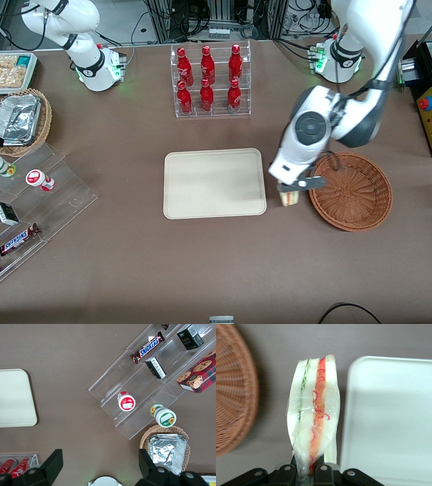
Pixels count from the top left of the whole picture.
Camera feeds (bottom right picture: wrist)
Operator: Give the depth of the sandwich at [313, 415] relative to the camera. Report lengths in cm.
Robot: About 14.5 cm.
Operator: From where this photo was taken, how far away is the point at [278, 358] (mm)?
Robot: About 302 mm.
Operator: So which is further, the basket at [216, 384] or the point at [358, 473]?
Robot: The basket at [216, 384].
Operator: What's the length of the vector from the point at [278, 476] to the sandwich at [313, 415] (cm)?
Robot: About 5.7 cm.
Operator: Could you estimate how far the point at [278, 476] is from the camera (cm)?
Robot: About 10.7 cm.
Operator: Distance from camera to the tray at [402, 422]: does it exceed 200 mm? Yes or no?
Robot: Yes.
